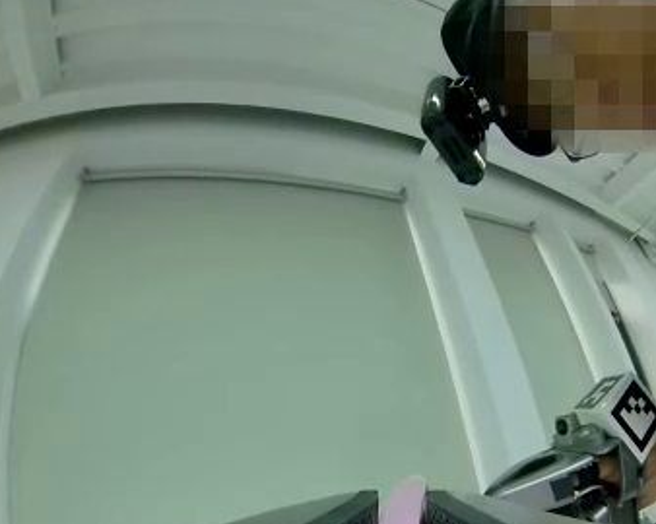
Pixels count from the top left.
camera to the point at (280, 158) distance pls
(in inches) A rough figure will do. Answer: Depth: 53 inches.
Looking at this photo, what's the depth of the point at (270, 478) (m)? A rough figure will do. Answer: Looks like 0.67 metres.
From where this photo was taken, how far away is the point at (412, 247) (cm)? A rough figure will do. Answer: Estimated at 132 centimetres.
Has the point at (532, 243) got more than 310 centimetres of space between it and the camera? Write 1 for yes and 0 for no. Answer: 0
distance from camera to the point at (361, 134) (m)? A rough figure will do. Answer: About 1.45 metres.
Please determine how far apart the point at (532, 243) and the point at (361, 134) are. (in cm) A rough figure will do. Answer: I get 122 centimetres.
